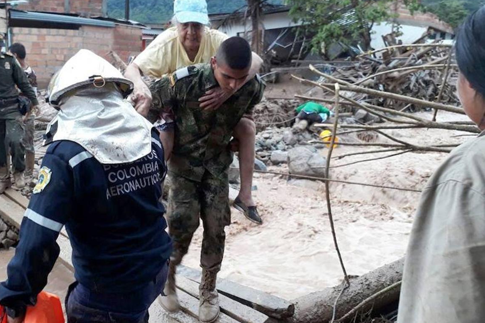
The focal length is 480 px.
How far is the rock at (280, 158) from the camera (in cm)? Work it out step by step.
Edges: (270, 157), (287, 157)
Real size ~ 36.2 cm
Apparent size = 287 - 270 = 17 px
Distance from the camera = focal length * real size / apparent size = 480 * 36.2 / 17 = 1022.1 cm
